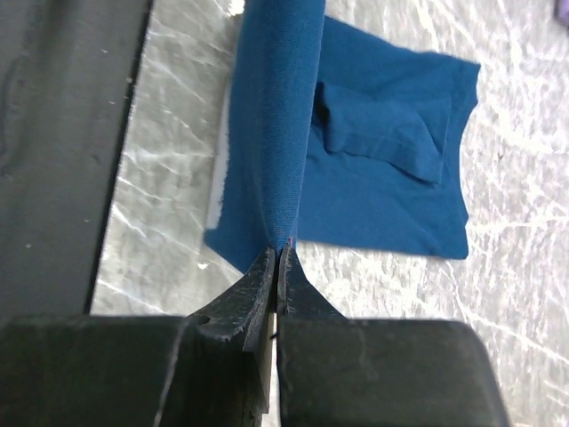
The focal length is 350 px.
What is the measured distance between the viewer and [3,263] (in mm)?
222

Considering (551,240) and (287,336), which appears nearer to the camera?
(287,336)

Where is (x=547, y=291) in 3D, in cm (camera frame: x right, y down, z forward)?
(37.7, 11.7, 51.0)

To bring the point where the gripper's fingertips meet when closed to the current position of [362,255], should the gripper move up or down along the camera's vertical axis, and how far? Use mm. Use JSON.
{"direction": "down", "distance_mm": 26}

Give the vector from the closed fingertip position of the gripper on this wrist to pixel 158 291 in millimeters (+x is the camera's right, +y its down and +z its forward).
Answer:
(-97, 43, 118)

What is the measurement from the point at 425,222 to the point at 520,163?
0.20m

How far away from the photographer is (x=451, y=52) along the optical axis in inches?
15.40

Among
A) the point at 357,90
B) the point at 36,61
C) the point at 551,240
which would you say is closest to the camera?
the point at 36,61

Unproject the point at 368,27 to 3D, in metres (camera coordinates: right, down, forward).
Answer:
(0.075, -0.181, 0.339)

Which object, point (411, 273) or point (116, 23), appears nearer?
point (116, 23)

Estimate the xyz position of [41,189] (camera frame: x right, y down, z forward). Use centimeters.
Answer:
(-16.6, -1.4, 22.8)

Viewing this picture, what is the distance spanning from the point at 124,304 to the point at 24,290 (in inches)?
2.45

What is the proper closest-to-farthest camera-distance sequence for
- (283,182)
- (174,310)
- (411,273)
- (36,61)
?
(283,182) < (36,61) < (174,310) < (411,273)

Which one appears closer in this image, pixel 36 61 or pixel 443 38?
pixel 36 61

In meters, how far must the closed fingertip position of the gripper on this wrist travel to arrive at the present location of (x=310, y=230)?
0.17

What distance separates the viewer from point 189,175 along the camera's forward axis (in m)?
0.27

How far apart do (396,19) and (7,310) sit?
41.2 centimetres

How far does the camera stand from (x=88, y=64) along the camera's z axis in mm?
236

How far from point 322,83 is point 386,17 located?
116 millimetres

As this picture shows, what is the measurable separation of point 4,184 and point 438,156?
0.37 meters

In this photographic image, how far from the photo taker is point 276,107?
124mm

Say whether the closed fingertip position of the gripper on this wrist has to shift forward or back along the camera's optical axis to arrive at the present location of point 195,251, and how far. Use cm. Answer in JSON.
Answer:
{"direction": "forward", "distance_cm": 12.9}

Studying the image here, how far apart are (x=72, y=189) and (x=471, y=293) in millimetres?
438

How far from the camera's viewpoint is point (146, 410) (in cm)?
2.9

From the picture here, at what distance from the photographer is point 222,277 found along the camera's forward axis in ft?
0.95

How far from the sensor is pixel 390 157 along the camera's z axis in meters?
0.35

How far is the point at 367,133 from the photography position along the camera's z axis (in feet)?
1.05
